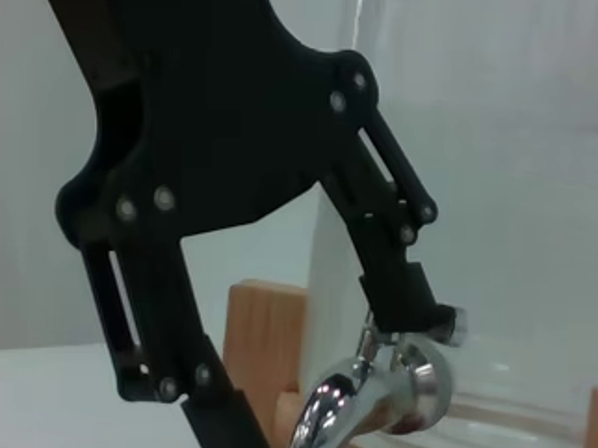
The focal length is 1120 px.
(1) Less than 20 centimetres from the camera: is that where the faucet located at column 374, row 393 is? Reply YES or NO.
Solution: NO
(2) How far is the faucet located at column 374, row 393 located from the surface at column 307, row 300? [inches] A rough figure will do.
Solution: around 3 inches
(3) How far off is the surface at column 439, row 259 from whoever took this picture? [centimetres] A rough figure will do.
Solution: around 37 centimetres
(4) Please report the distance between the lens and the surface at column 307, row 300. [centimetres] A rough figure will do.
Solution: around 42 centimetres
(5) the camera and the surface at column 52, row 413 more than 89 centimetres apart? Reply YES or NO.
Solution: NO
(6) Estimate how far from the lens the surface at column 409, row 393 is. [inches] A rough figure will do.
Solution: around 14 inches
